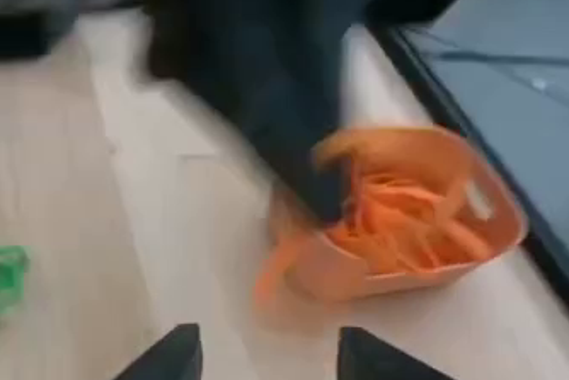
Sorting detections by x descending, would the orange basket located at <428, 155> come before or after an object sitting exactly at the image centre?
before
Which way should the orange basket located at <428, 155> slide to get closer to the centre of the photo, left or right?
left
